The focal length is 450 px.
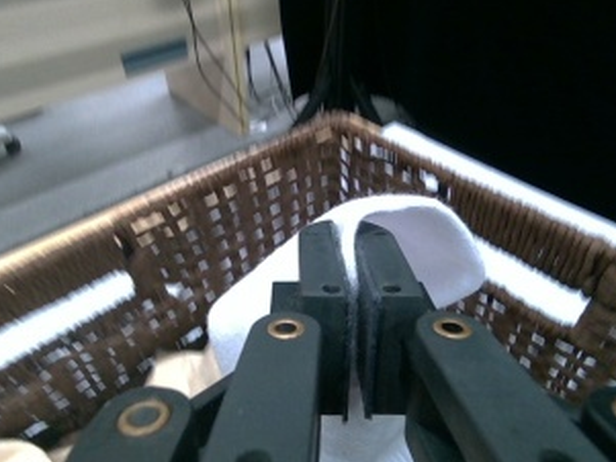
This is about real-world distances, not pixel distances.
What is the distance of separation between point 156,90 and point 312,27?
98.0 cm

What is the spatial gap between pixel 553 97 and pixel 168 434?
1.320m

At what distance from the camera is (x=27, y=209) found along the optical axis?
1.414m

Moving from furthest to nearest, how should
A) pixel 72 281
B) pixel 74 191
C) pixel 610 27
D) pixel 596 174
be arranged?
pixel 74 191 → pixel 596 174 → pixel 610 27 → pixel 72 281

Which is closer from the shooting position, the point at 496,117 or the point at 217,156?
the point at 496,117

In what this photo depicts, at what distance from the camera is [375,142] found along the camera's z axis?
264 millimetres

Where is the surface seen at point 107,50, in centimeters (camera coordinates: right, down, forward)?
(-58.6, -52.9, 127.6)

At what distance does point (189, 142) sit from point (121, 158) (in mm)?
259

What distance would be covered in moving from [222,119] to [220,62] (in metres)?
0.300

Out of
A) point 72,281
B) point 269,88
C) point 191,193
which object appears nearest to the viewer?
point 72,281

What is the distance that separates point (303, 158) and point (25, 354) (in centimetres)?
18.4

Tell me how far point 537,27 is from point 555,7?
2.28 inches

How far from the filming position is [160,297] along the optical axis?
247 mm

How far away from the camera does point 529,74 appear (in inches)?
46.16

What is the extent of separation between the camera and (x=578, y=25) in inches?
41.07

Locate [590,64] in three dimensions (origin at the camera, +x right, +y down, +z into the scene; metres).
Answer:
(0.660, -0.391, 1.053)

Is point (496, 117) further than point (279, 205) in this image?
Yes

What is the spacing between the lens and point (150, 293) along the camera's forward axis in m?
0.242

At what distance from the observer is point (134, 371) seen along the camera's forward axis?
25.8 cm

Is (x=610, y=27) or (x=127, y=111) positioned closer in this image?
(x=610, y=27)

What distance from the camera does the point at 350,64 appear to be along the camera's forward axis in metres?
1.445

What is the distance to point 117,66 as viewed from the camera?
1.321 metres

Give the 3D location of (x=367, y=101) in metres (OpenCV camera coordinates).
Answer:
(0.199, -0.439, 1.508)
